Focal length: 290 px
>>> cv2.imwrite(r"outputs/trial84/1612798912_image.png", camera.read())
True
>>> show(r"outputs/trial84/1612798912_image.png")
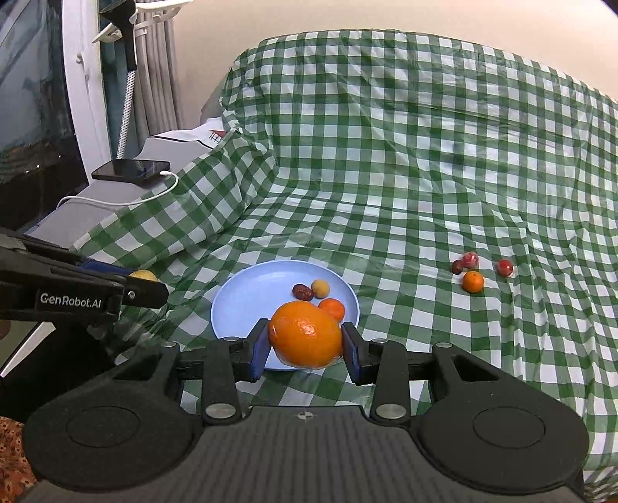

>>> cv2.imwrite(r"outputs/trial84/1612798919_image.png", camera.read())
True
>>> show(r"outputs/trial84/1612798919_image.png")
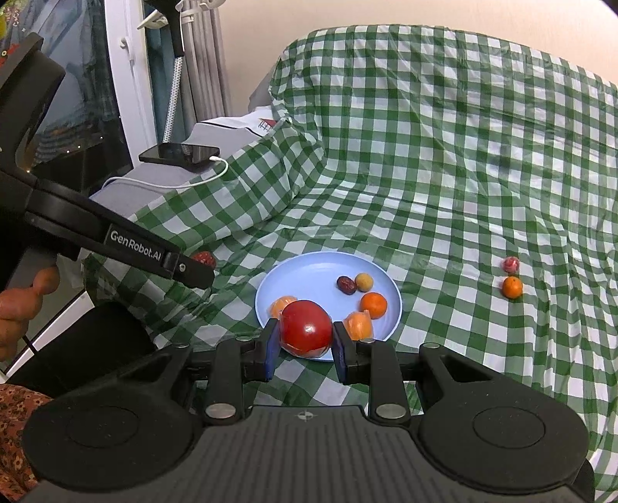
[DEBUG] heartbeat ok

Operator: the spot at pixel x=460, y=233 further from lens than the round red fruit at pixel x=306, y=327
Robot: yes
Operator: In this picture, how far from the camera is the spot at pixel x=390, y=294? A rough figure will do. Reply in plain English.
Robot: 40 cm.
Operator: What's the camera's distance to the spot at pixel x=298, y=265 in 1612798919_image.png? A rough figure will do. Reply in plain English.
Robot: Its depth is about 46 cm.
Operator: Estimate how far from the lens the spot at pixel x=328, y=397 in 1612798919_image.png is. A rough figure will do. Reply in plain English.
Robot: Its depth is about 30 cm.
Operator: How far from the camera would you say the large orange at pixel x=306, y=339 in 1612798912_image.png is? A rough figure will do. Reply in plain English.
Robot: Its depth is about 13 cm.
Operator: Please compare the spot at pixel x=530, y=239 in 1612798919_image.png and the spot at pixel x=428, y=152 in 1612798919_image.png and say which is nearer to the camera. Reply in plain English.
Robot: Should be the spot at pixel x=530, y=239 in 1612798919_image.png.
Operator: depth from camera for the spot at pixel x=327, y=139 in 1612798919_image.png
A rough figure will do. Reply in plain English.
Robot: I'd estimate 72 cm.
